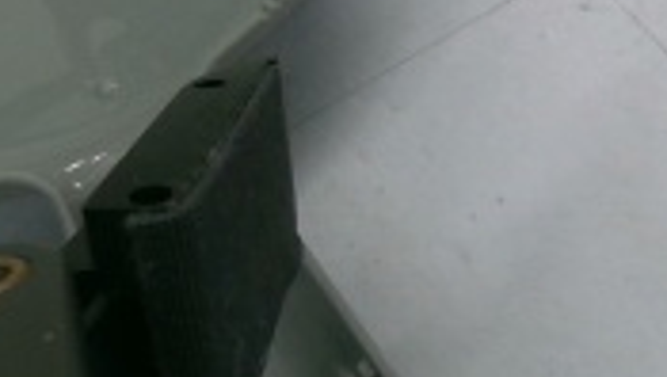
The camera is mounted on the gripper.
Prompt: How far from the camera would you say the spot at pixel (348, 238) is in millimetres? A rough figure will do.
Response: 161 mm.

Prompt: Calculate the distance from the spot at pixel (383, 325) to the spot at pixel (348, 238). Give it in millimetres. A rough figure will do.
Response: 19 mm.

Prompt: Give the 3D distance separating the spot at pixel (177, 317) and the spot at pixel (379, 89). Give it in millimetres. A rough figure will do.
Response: 102 mm.

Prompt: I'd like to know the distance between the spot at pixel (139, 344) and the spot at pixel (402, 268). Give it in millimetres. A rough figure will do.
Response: 80 mm.

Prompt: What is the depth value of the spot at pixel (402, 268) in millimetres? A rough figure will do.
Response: 157 mm.

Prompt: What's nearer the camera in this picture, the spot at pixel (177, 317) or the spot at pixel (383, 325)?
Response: The spot at pixel (177, 317).

